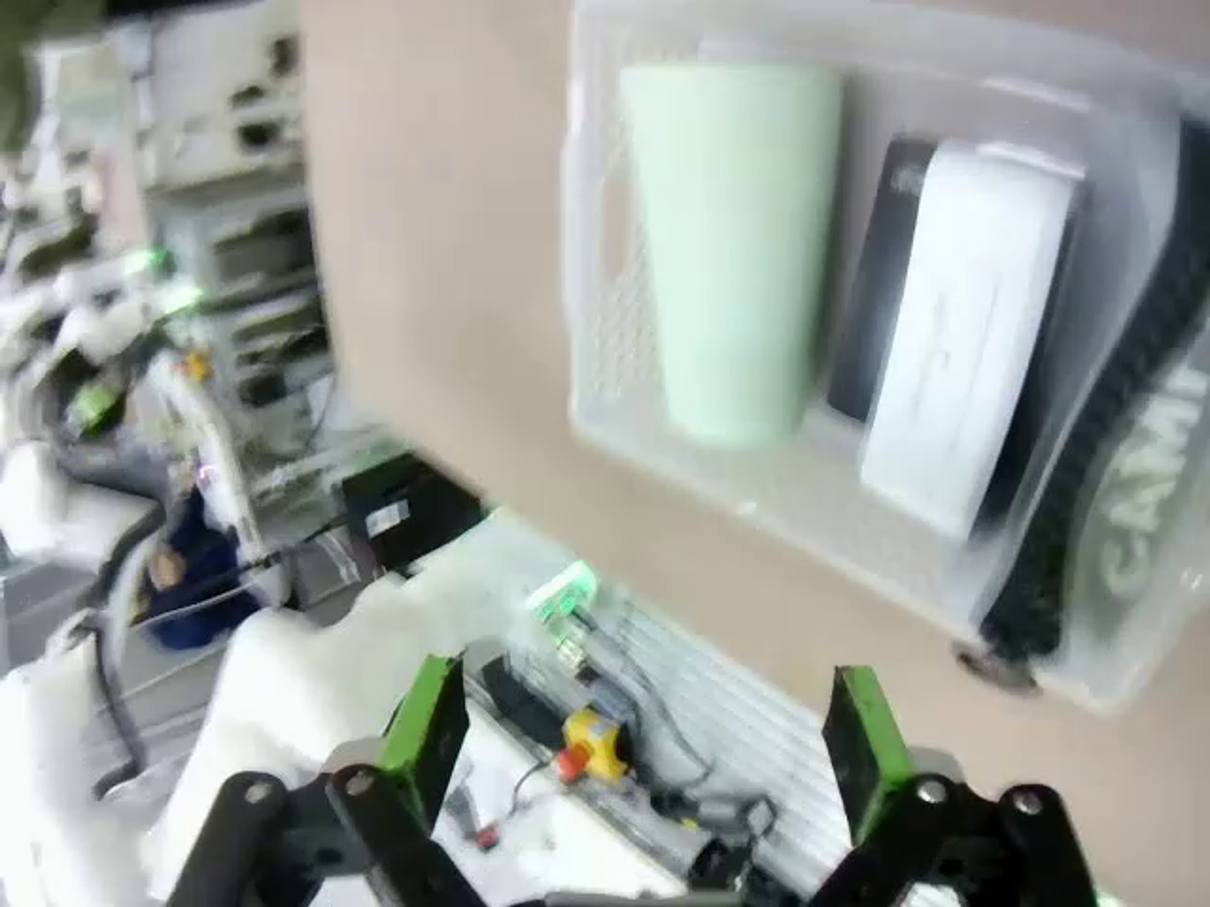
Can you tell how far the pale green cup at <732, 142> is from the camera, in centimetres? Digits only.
22.5
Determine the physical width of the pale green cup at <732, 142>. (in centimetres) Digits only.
7.3
